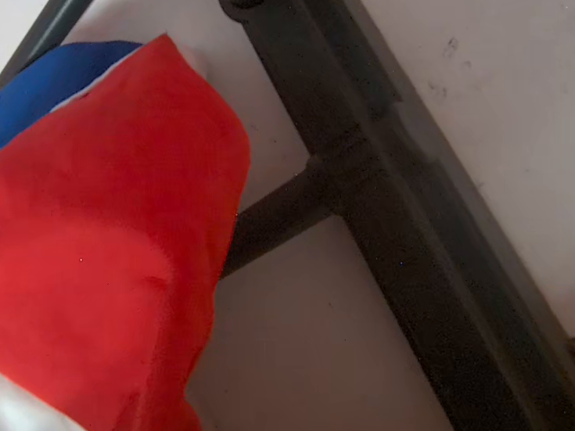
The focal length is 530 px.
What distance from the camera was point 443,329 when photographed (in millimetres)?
186

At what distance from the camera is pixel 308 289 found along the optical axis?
0.247 metres

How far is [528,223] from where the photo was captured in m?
0.208

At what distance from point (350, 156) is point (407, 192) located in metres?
0.021

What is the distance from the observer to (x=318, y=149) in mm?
203

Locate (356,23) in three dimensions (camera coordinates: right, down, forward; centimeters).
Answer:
(2.2, -6.5, 20.5)

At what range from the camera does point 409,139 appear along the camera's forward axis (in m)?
0.191

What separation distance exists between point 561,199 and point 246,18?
122mm

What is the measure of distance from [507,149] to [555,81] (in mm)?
23

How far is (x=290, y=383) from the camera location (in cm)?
25.5

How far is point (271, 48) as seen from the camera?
8.21 inches

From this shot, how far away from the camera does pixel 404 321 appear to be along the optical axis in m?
0.193

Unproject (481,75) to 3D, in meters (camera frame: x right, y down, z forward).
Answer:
(0.063, -0.046, 0.212)

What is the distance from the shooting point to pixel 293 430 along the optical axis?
25.5 centimetres

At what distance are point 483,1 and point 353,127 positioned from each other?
6.2cm

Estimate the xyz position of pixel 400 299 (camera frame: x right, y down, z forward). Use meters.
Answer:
(0.034, 0.026, 0.193)
